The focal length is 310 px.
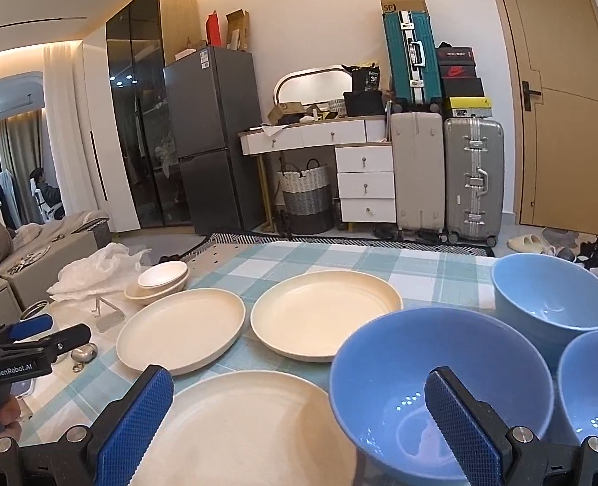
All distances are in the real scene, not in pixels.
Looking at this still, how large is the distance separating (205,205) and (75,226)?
3.937ft

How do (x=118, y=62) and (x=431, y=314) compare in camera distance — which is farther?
(x=118, y=62)

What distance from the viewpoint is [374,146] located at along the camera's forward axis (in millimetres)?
1918

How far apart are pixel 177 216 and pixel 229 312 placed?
2.771 meters

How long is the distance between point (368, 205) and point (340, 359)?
6.405ft

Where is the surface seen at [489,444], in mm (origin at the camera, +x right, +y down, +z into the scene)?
(50, 50, 54)

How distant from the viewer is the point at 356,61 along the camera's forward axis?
212.0 centimetres

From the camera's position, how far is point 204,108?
86.77 inches

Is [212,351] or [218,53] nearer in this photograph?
[212,351]

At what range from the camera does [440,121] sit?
1665 millimetres

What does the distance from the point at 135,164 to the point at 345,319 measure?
3.218 meters

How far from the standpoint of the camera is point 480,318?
0.254 metres

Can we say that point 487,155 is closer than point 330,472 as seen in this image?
No

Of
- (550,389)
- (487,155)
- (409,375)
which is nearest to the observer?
(550,389)

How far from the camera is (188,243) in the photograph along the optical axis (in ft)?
8.538

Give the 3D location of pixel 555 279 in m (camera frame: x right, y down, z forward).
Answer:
(0.377, 0.039, 0.329)

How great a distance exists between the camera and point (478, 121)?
5.127 ft

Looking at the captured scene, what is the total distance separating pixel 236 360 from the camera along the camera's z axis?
0.388m

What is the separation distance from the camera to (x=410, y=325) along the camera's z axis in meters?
0.284

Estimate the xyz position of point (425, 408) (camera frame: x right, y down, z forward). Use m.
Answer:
(0.127, 0.161, 0.252)

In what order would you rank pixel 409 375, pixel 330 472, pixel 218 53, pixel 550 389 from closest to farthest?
pixel 550 389, pixel 330 472, pixel 409 375, pixel 218 53

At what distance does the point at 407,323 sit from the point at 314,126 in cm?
196.5

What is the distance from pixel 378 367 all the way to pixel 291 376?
9.7 centimetres
